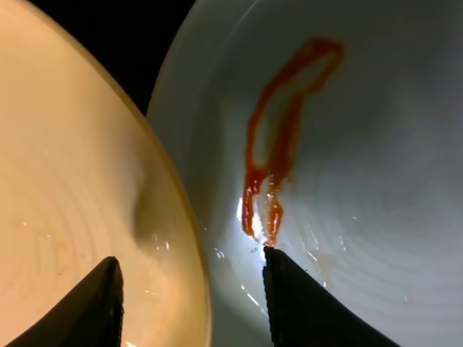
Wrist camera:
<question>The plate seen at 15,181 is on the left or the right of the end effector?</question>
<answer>left</answer>
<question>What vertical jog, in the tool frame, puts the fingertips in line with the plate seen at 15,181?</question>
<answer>up 0.021 m</answer>
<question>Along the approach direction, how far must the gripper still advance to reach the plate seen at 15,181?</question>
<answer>0.019 m</answer>
